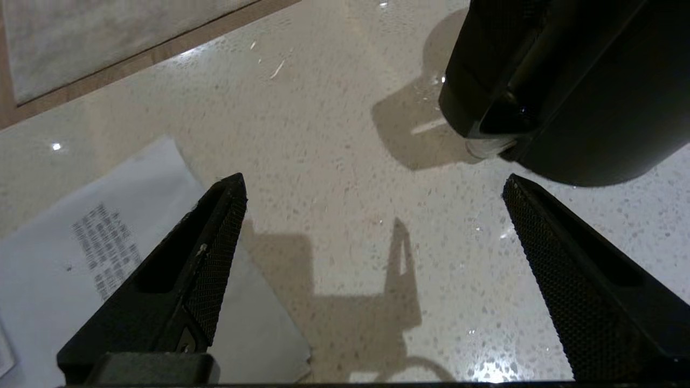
[INFO] camera depth of the spot at (x=491, y=159) (cm): 24.9
[INFO] the spot at (x=235, y=336) depth estimate (cm): 21.9
[INFO] depth diff the spot at (x=166, y=31) - the spot at (x=534, y=113) (cm): 131.3
